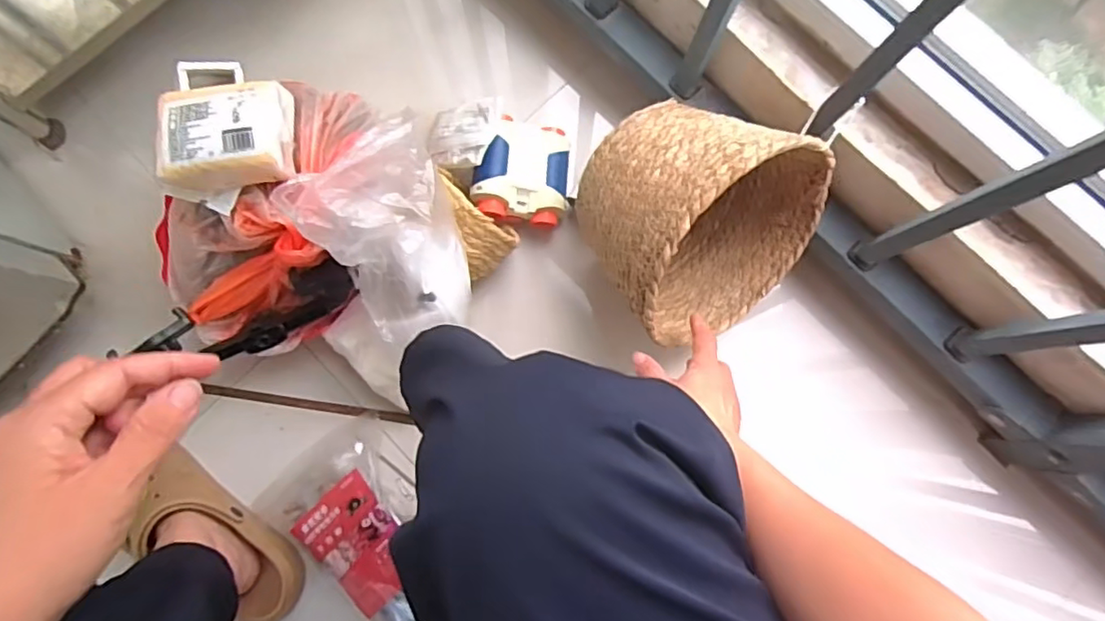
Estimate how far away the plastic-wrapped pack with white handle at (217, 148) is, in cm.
56.8
